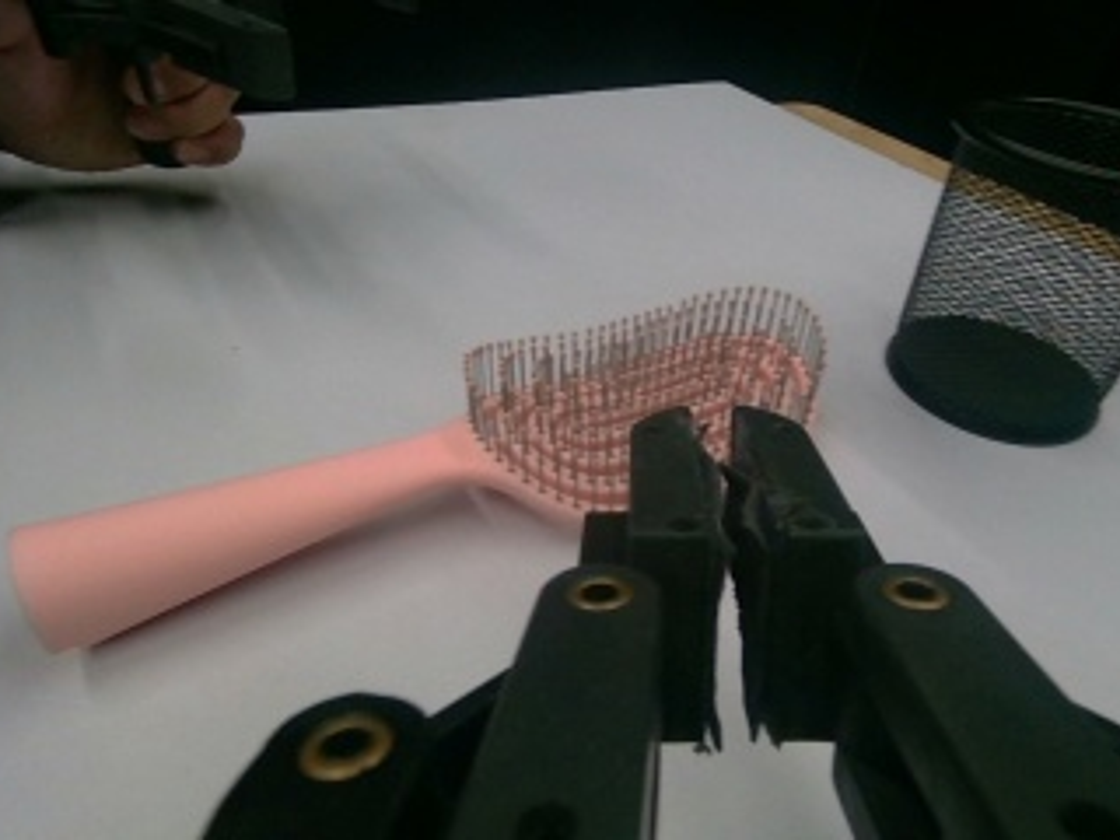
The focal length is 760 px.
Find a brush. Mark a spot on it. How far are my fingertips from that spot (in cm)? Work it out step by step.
Where the fingertips would meet: pixel (706, 464), depth ≈ 11.2 cm
Brush: pixel (435, 467), depth ≈ 20.4 cm
Ahead = object depth − fingertip depth = 20.4 − 11.2 = 9.2 cm
Right of the fingertips ≈ -6.5 cm
Down from the fingertips ≈ 0.6 cm
Distance = √(ahead² + right² + down²) = √(9.2² + (-6.5)² + 0.6²) = 11.3 cm
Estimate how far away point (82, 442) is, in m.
0.225
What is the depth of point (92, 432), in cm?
22.9
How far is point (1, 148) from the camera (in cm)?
31.6
